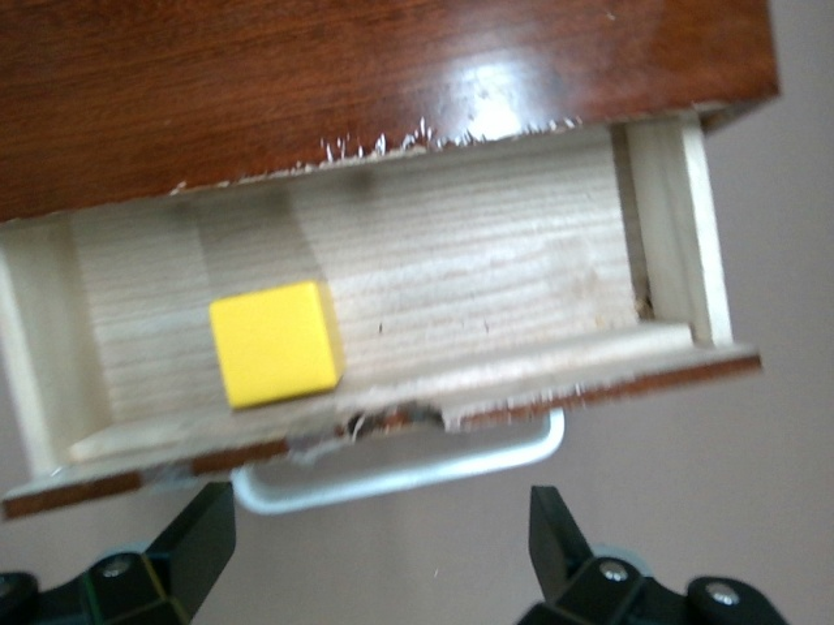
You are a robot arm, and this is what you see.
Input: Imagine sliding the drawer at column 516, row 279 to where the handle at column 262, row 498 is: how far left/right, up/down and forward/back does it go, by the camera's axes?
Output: 0.127 metres left, 0.107 metres down, 0.036 metres back.
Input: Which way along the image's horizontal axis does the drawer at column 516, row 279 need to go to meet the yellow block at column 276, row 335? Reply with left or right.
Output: Left.
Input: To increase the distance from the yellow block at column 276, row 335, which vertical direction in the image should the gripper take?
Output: Down.
